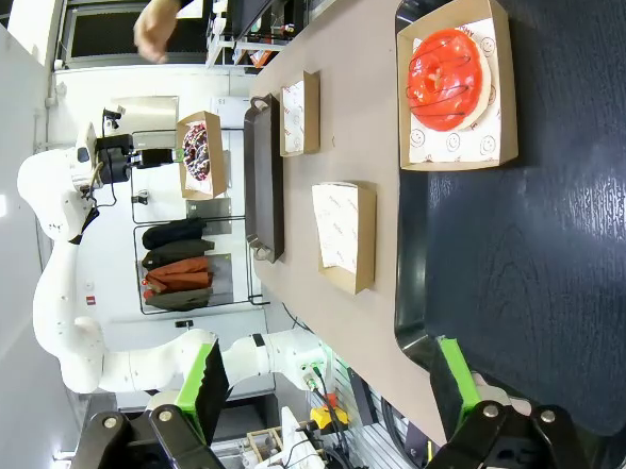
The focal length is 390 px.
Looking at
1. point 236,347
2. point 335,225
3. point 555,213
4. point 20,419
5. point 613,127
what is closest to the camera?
point 613,127

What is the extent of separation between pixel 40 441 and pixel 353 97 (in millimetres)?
3565

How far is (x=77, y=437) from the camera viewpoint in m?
3.207

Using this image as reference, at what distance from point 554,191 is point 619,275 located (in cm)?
8.0

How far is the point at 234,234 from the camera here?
4.244m

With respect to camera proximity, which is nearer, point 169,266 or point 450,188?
point 450,188

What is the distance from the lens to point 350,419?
36.11 inches

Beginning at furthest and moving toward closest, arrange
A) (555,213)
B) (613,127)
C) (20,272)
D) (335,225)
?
(20,272) > (335,225) > (555,213) > (613,127)

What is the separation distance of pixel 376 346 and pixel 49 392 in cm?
368.4

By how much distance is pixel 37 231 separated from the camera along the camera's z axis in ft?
10.004

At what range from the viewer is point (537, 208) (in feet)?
0.858

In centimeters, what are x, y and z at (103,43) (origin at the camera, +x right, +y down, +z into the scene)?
(-221.8, -203.7, 331.3)

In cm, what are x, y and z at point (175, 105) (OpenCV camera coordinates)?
(-145.6, -136.3, 374.7)

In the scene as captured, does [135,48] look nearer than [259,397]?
Yes

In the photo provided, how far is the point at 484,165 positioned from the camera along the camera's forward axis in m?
0.265

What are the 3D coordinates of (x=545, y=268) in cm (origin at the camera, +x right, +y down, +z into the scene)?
(17.8, 2.5, 25.7)

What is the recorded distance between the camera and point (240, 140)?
4.096m

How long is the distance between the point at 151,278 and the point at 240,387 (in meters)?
1.741

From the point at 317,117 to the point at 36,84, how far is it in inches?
142.82

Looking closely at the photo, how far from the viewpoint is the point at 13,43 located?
216.0 centimetres

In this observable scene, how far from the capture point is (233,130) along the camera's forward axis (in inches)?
159.17

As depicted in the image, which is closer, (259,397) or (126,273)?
(126,273)

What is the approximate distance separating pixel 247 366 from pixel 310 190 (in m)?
0.532
